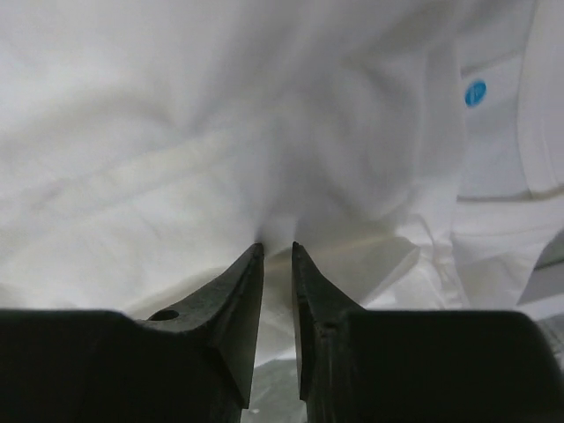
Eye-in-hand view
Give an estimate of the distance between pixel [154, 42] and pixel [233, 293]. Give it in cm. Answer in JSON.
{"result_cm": 6.9}
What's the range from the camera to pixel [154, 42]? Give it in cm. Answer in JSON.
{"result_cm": 9.1}
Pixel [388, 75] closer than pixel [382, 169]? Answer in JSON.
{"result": true}
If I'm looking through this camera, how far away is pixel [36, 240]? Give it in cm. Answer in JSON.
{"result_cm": 12.7}
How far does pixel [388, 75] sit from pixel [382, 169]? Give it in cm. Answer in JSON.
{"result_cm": 3.6}
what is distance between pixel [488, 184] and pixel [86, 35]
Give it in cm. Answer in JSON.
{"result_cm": 16.0}
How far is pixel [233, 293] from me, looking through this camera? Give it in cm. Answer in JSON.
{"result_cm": 9.1}
